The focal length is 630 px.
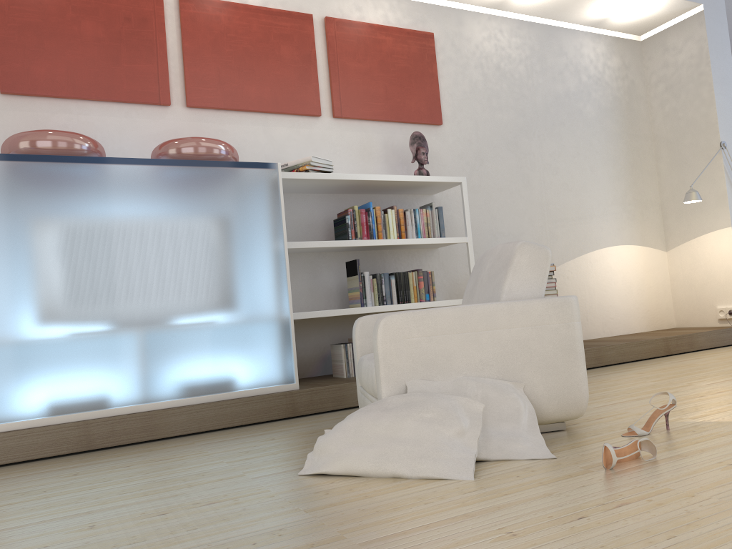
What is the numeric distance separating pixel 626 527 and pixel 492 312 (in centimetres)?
116

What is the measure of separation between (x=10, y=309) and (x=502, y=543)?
272 cm

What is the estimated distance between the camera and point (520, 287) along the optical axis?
2.78 metres

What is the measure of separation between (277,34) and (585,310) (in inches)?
143

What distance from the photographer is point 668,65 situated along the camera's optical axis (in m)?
6.40

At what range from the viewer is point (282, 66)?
4695mm

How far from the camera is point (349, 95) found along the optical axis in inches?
194

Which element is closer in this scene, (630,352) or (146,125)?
(146,125)

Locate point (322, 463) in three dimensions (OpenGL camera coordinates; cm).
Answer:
(-16, -70, -235)

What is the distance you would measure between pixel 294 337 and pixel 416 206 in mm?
1823

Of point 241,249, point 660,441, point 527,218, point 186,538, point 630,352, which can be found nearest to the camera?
point 186,538

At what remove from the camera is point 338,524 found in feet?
5.80

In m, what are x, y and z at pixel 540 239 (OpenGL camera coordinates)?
(1.58, 0.32, -5.75)

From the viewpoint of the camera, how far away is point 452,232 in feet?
17.4

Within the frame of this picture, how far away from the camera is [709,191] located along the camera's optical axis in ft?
20.0

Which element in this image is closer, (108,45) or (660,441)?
(660,441)

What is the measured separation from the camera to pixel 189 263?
3.60 metres

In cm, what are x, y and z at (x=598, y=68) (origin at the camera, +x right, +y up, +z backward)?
(232, 205, -633)

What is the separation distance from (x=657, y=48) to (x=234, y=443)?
19.3 feet

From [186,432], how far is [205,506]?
1.49m

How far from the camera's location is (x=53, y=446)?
10.4 feet

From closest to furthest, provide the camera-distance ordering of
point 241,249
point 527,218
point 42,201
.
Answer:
point 42,201 < point 241,249 < point 527,218

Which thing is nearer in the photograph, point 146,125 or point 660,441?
point 660,441
